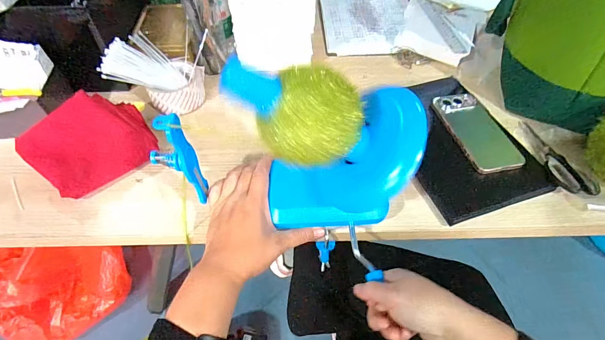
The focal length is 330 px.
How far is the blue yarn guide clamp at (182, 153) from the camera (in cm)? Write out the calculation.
Opposite edges: (159, 114), (202, 204)
Actual span parallel to the image plane ≈ 10.8 cm
Span in the image = √((202 - 159)² + (204 - 114)²) = 100 px
Distance = focal length × actual span / span in the image = 330 × 10.8 / 100 = 35.6 cm
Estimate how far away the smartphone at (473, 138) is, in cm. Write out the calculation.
Opposite edges: (446, 95), (506, 170)
Actual span parallel to the image plane ≈ 14.8 cm
Span in the image = √((506 - 446)² + (170 - 95)²) = 96 px
Distance = focal length × actual span / span in the image = 330 × 14.8 / 96 = 50.9 cm
